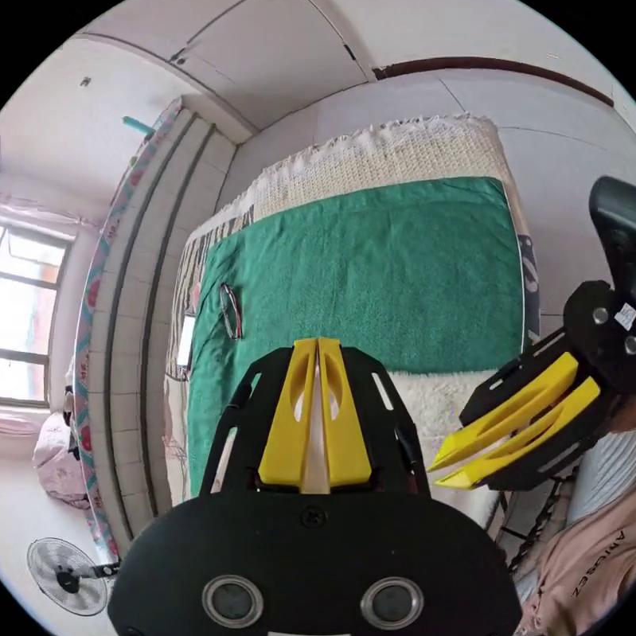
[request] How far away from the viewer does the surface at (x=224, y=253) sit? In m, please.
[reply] about 0.610 meters
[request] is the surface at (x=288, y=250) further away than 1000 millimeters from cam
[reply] no
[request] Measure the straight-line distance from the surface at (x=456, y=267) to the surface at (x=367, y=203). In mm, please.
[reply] about 218 millimeters
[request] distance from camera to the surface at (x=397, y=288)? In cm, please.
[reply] about 35.3 centimeters
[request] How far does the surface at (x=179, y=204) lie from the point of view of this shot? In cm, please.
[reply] about 141.0 centimeters
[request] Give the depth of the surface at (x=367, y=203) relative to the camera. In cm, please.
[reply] about 41.8 centimeters
